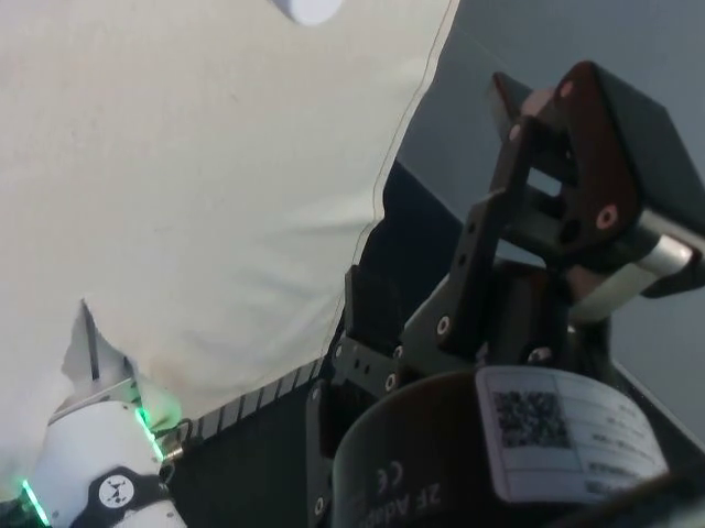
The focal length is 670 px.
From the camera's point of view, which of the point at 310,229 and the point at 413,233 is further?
the point at 413,233

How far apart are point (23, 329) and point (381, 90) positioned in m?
0.451

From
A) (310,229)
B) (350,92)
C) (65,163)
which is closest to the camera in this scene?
(65,163)

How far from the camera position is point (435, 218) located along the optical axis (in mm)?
1577

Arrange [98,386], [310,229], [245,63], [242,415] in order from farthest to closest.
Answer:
[242,415] > [310,229] > [98,386] > [245,63]

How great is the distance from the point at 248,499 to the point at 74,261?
2.135 feet

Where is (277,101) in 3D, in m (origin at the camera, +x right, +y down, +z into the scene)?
(-0.076, -0.173, 0.662)

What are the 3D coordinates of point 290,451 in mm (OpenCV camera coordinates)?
(-115, 314, 1202)

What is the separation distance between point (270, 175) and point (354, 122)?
0.116 meters

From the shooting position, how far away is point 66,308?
68.0 centimetres

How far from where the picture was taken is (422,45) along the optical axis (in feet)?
2.450

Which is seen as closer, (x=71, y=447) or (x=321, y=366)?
(x=71, y=447)

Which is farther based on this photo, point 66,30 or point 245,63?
point 245,63

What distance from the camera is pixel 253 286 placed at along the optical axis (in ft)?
2.912

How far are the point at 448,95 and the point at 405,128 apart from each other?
2.559 ft

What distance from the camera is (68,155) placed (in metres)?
0.550

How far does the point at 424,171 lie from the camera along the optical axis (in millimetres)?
1720

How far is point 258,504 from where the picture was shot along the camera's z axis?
1.148 m

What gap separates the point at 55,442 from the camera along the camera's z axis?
2.558 ft

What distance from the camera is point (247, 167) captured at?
70.5cm

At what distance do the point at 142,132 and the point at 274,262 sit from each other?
32.3 cm

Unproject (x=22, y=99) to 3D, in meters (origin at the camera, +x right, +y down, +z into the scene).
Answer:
(-0.240, -0.128, 0.488)

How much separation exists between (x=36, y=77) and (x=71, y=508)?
498 millimetres
